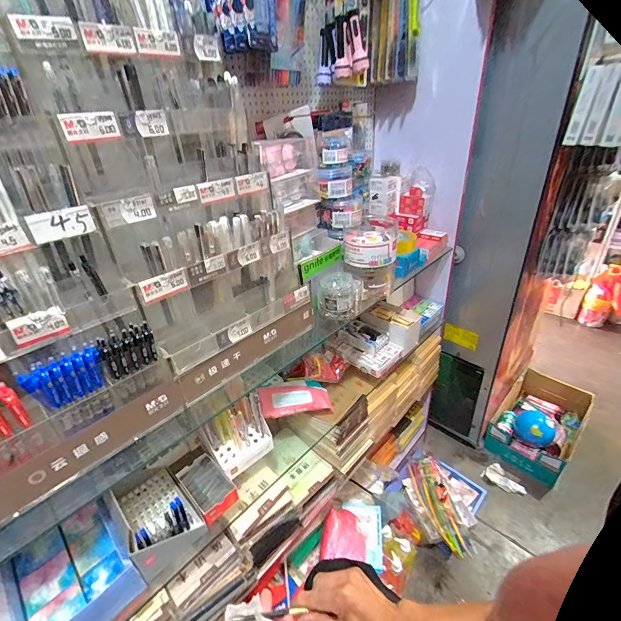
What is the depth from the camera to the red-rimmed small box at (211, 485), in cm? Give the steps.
Edge pixels: (190, 463), (226, 512)
Physical span parallel to the image plane ≈ 11.7 cm
Apparent span = sqrt((226 - 190)^2 + (512 - 463)^2) = 61 px
Focal length ≈ 340 px
Depth = focal length * physical span / apparent span = 340 * 11.7 / 61 = 65.2 cm
